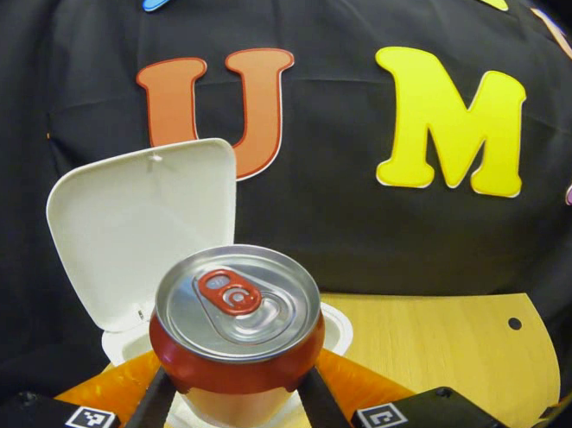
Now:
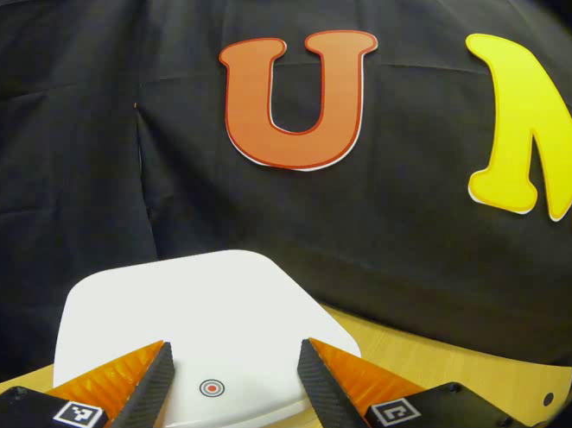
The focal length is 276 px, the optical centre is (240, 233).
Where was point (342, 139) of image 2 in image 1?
[266, 151]
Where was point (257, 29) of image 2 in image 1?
[173, 47]
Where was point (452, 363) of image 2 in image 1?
[397, 312]
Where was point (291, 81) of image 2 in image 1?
[213, 101]
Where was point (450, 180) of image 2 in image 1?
[362, 172]
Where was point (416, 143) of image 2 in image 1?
[330, 148]
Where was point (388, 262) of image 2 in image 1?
[321, 244]
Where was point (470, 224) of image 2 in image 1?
[382, 203]
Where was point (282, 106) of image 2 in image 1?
[206, 126]
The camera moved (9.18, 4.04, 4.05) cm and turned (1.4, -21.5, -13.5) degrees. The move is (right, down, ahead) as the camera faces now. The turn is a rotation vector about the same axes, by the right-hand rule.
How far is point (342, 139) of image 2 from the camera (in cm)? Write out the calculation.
In image 1: (266, 151)
Lens distortion: too large to triangulate
Depth by eye ≈ 36.7 cm
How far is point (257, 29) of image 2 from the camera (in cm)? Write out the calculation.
In image 1: (173, 47)
Lens distortion: too large to triangulate
Depth by eye ≈ 38.6 cm
